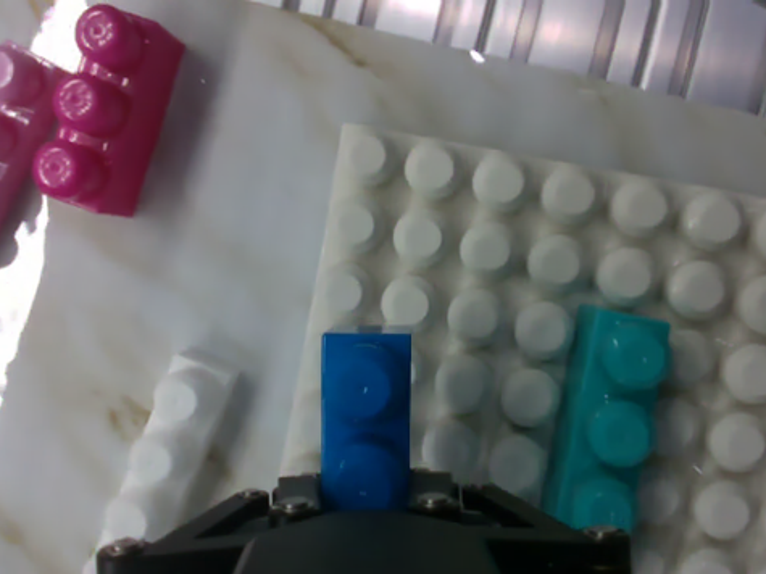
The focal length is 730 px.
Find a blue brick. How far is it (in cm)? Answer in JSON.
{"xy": [618, 368], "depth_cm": 30.4}
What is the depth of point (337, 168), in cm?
35.1
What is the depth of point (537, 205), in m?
0.339
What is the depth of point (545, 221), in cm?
34.0
